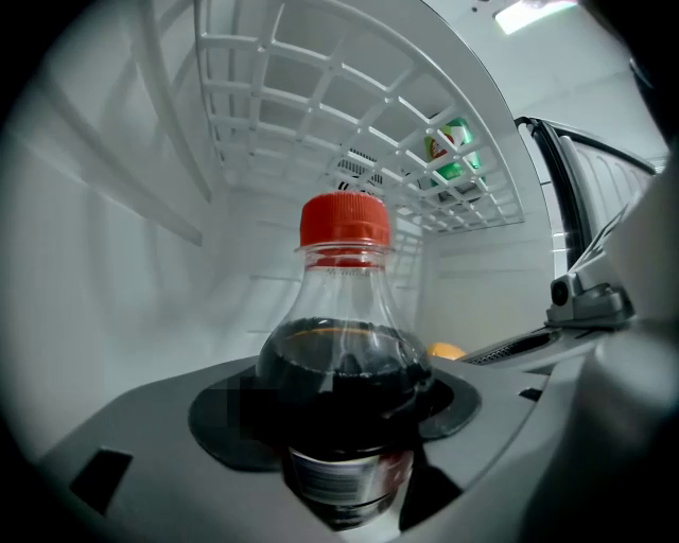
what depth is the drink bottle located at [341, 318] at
8.4 cm
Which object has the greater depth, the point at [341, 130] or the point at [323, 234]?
the point at [341, 130]
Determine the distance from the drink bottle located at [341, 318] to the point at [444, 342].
26.1 cm
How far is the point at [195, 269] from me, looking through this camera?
10.9 cm
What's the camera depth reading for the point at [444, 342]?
24.1 cm
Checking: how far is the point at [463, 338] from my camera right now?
21.5 cm
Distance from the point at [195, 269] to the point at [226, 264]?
3.5 cm
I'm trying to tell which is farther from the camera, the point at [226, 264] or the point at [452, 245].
the point at [452, 245]
